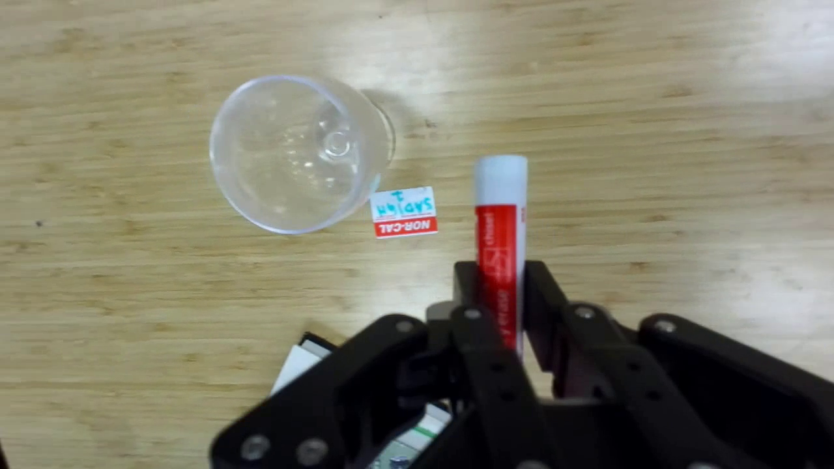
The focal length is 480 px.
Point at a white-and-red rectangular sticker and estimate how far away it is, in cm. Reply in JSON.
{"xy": [404, 212], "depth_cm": 38.1}
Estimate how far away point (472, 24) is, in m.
0.336
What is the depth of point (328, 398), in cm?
9.4
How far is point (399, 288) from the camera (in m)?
0.402
